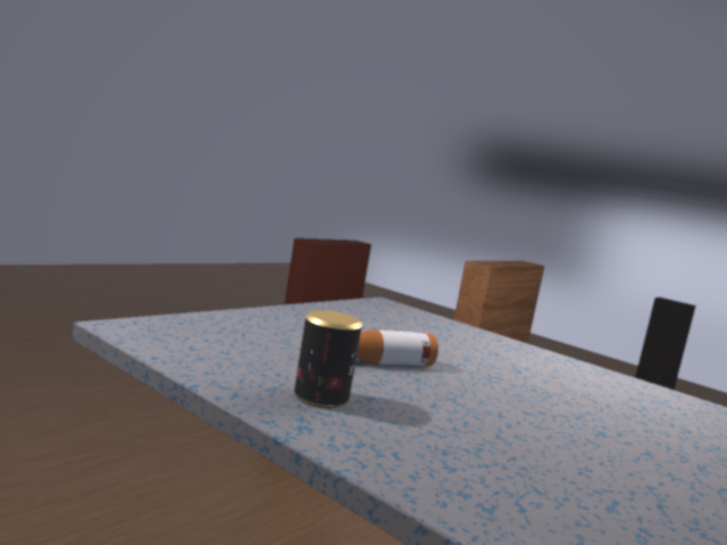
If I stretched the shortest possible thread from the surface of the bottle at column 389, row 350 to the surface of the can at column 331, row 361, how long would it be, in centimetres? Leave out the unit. 11.5
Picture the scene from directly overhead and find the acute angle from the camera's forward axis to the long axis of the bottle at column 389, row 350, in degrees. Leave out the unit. 67
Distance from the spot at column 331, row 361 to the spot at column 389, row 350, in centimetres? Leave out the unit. 22.5
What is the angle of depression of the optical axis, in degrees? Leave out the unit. 9
